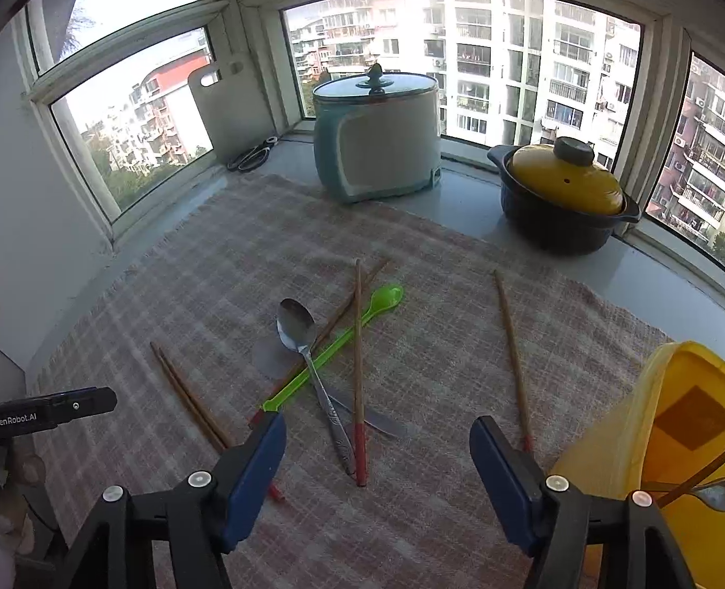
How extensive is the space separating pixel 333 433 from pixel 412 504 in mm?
81

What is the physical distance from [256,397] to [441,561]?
0.198 metres

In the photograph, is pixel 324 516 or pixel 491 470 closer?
pixel 491 470

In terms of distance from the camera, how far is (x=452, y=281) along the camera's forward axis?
1.033 feet

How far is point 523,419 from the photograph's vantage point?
0.211m

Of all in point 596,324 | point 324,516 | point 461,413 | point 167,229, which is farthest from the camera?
point 167,229

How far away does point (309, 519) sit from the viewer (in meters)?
0.187

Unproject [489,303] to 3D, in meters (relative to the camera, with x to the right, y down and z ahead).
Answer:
(0.121, 0.007, 0.291)

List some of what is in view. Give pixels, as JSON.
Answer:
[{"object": "windows", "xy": [531, 73]}]

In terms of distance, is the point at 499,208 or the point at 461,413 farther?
the point at 499,208

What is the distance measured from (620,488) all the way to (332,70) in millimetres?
710

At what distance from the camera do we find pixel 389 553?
16.4 cm

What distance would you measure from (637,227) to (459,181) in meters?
0.283

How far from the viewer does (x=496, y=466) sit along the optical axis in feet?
0.257

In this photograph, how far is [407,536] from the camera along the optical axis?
17.2 centimetres

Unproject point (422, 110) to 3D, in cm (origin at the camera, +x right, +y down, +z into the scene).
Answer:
(7.0, -22.8, 34.3)

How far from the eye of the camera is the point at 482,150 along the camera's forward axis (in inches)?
18.33

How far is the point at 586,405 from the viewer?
0.689ft
